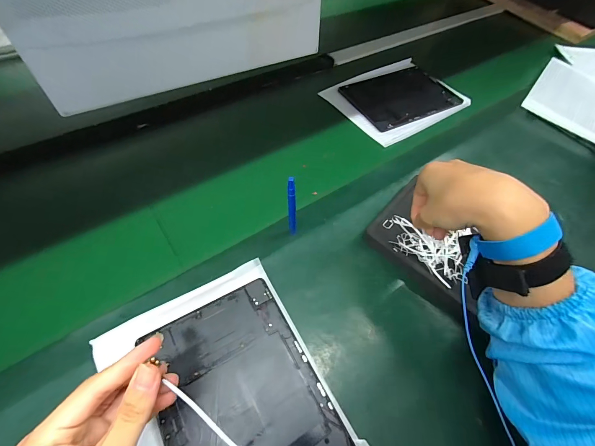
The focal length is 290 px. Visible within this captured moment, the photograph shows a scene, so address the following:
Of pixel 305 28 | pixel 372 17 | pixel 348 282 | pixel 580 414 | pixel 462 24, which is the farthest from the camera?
pixel 372 17

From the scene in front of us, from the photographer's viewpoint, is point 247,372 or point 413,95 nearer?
point 247,372

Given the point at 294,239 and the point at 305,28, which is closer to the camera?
the point at 294,239

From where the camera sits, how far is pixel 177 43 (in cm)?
43.0

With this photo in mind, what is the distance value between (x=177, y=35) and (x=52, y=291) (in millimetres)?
379

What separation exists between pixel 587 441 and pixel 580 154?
1.828ft

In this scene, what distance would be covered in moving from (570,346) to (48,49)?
0.604m

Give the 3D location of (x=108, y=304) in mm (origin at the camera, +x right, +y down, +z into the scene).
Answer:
(-224, 96, 344)

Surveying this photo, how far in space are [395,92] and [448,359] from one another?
0.528 metres

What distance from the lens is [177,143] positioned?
1.789 feet

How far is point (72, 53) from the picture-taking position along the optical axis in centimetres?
36.4

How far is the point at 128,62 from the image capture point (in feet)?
1.366

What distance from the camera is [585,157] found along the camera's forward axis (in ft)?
1.841

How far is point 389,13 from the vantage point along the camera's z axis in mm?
1053

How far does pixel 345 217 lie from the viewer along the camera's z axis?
0.447 meters

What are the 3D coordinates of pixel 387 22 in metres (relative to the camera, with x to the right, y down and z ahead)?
(0.332, -0.739, 1.072)

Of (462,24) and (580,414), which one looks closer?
(580,414)

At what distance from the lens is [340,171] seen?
1.621 ft

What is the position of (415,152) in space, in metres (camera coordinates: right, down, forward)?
(0.216, -0.128, 0.529)

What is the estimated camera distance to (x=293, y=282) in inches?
15.12

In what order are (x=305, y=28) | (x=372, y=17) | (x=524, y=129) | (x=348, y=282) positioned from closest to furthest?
(x=348, y=282) → (x=305, y=28) → (x=524, y=129) → (x=372, y=17)

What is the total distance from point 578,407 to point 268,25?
0.593 metres

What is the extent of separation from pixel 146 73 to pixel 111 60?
0.161ft
